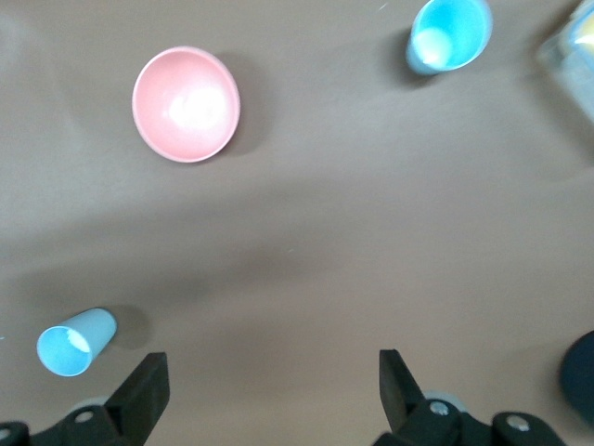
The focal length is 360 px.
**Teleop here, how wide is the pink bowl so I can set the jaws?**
I'd put it at 5.2 in.

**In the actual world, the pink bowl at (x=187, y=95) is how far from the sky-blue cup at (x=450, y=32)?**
Estimated: 13.4 in.

